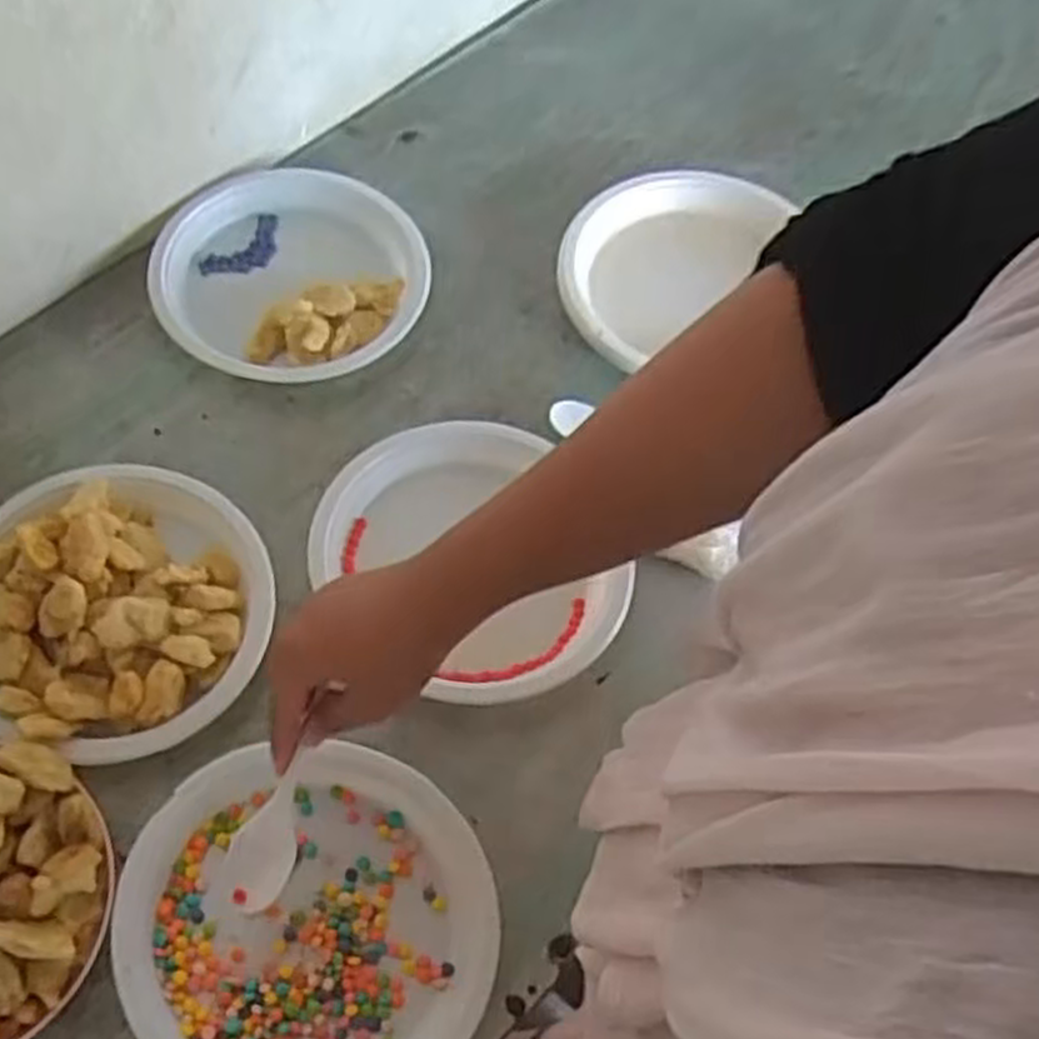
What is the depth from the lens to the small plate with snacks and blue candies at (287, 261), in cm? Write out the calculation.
Edge pixels: (147, 275), (431, 275)
Actual size across the view ≈ 21.5 cm
Size in the image = 431 - 147 = 284 px
Focal length ≈ 1000 px
Distance from the camera = focal length · actual size / size in the image = 1000 · 21.5 / 284 = 75.7 cm
